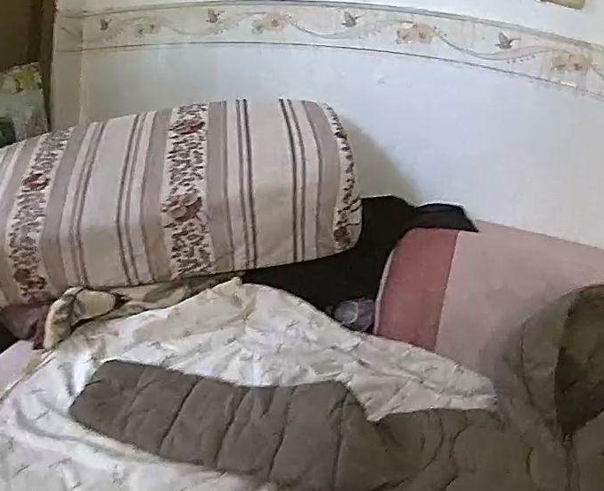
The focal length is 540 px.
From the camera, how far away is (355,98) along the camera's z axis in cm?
104.5

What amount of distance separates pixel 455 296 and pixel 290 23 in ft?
2.071

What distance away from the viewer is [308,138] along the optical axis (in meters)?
0.797

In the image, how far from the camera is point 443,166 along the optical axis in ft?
3.378

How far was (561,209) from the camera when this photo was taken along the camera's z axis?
3.179ft

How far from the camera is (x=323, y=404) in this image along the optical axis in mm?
554

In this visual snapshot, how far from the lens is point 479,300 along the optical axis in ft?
2.565

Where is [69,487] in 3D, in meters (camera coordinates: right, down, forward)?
(-0.231, 0.218, 0.454)

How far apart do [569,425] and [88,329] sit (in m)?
0.666

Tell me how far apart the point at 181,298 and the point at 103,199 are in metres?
0.186

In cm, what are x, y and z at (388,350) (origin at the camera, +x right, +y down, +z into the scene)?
(12.0, 14.3, 73.3)

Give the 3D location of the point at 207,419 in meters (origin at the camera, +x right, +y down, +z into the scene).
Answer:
(-0.102, 0.178, 0.547)

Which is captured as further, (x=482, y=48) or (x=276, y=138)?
(x=482, y=48)

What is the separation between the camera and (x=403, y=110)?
3.350 ft

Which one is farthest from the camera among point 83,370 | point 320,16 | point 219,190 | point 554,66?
point 320,16

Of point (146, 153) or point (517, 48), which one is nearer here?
point (146, 153)

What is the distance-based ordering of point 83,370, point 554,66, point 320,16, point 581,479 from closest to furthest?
point 581,479
point 83,370
point 554,66
point 320,16

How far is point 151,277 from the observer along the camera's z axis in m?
0.794

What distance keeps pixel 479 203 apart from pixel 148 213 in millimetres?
620

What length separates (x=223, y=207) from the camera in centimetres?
77.5

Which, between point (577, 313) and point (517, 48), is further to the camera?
point (517, 48)

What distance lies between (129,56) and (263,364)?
76.2 centimetres

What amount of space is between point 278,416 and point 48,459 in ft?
0.817
